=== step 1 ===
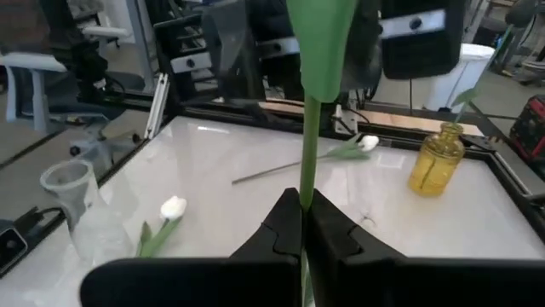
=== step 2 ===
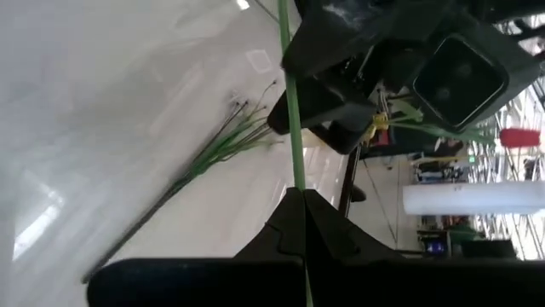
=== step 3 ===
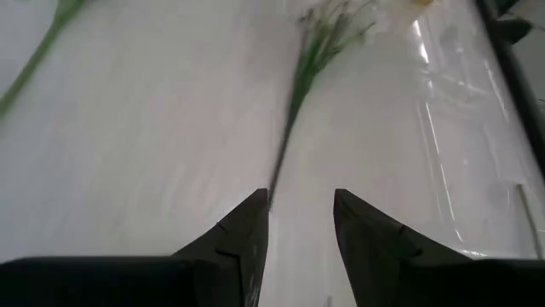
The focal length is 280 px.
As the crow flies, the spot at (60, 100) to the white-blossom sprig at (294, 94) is 7.4 inches.
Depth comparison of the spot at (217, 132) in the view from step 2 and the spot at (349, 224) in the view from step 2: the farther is the spot at (217, 132) in the view from step 2.
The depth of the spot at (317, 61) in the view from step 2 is 4.8 inches.
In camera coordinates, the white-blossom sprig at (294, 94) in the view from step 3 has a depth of 10.7 inches.
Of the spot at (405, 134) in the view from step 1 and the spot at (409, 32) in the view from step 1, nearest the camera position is the spot at (409, 32) in the view from step 1.
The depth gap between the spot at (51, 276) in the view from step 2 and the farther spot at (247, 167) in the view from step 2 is 7.3 inches.
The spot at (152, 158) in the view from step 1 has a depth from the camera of 21.8 inches.
